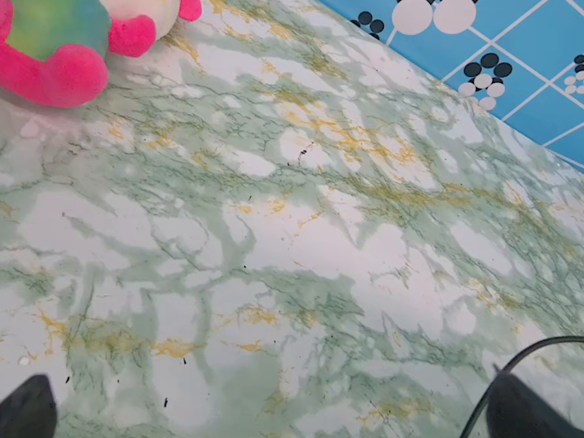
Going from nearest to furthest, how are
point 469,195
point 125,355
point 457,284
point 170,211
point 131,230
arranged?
point 125,355 → point 131,230 → point 170,211 → point 457,284 → point 469,195

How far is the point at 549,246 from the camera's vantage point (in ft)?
1.892

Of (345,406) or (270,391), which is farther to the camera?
(345,406)

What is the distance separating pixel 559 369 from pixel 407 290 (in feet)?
0.616

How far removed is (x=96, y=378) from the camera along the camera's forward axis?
0.277 m

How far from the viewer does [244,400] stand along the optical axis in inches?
12.48

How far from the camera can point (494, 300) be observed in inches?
19.11

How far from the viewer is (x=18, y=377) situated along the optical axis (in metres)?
0.257

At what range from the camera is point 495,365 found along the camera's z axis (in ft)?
1.462

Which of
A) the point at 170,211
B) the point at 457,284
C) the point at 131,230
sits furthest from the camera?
the point at 457,284

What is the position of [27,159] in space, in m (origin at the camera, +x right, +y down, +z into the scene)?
(-0.187, -0.041, 0.302)

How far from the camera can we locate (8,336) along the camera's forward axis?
0.262 meters

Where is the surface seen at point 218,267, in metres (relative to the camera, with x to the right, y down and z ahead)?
(-0.055, 0.032, 0.345)

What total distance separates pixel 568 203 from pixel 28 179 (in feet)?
2.197

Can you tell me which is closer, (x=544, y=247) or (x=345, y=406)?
(x=345, y=406)

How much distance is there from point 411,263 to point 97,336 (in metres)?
0.288

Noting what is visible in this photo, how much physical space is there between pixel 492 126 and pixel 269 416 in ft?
1.669

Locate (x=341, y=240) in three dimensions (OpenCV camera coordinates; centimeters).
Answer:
(4.5, 1.5, 41.6)

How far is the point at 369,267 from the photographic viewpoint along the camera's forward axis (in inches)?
16.50

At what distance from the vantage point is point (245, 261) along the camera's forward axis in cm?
35.8

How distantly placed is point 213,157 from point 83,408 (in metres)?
0.196

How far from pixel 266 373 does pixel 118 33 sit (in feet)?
0.862

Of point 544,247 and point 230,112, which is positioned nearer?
point 230,112
